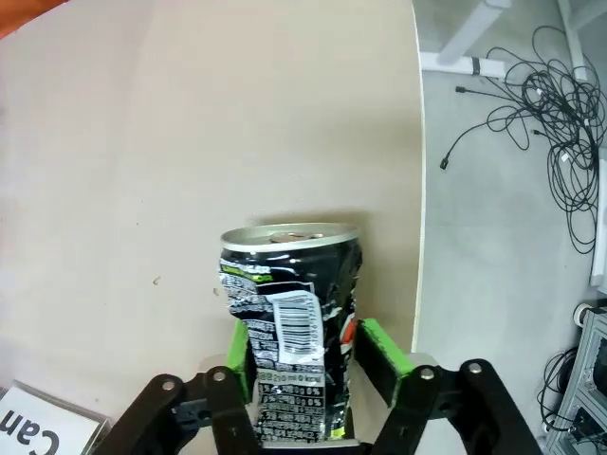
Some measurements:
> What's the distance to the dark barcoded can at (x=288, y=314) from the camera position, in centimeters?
I'd say 11cm.
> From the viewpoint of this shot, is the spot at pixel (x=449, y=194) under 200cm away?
yep
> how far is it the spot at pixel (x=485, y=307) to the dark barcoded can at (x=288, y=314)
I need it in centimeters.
Around 110cm.
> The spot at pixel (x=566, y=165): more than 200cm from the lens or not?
nope
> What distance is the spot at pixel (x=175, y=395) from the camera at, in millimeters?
Roughly 86mm from the viewpoint.
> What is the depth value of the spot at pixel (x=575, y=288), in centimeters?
The camera is 96cm from the spot at pixel (x=575, y=288).
